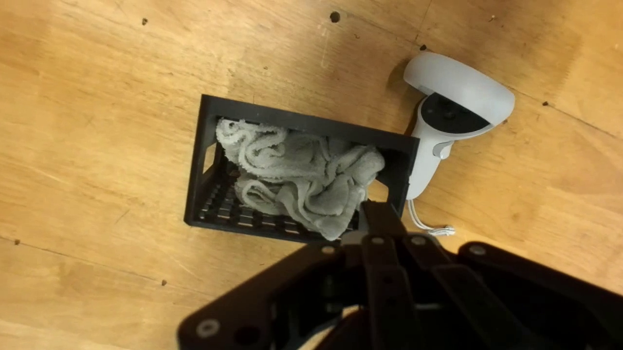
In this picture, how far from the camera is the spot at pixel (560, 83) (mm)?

369 mm

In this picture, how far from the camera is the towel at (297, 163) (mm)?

266 mm

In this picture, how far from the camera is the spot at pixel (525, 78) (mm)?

363 mm

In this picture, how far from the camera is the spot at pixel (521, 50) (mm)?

357 mm

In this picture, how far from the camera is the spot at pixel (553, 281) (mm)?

103 mm

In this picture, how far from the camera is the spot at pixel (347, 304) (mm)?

126 mm

